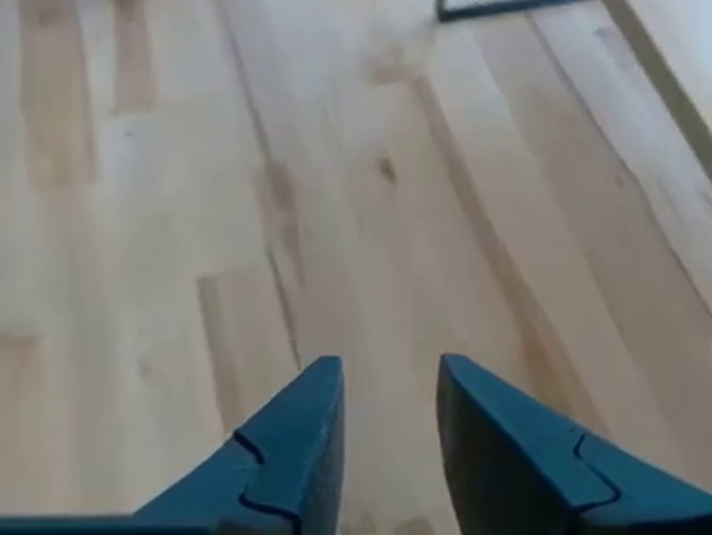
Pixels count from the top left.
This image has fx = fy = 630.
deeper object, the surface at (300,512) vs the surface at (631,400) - the surface at (631,400)
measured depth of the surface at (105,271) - 352 millimeters
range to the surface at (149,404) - 319 millimeters
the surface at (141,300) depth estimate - 345 millimeters
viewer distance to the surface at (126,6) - 448 millimeters
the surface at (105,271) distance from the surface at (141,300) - 29 millimeters
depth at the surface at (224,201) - 376 millimeters
